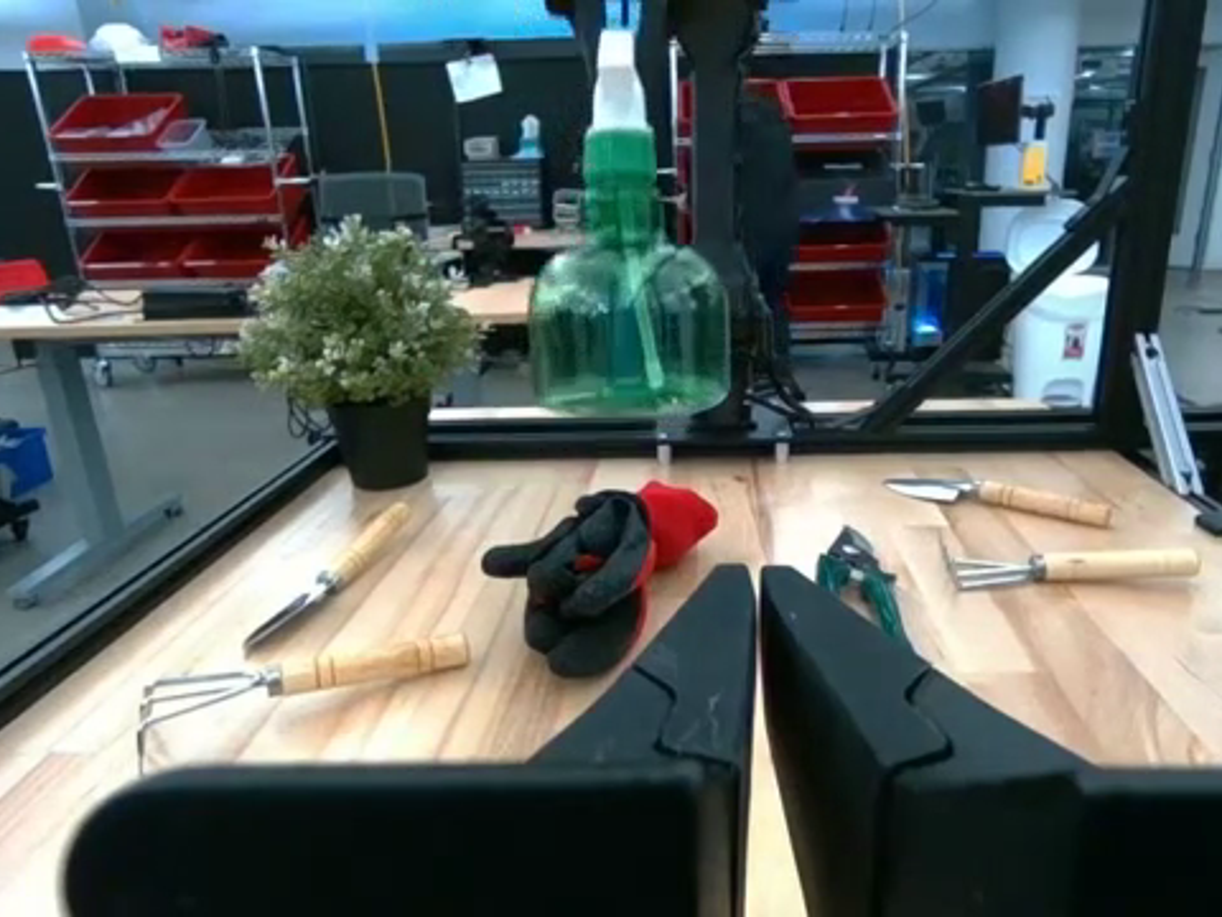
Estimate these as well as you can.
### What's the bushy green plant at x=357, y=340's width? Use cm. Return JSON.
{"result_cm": 14.8}

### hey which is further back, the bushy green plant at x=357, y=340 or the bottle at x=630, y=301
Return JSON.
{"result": "bushy green plant"}

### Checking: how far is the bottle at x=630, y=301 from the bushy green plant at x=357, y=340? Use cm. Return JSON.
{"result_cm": 36.5}

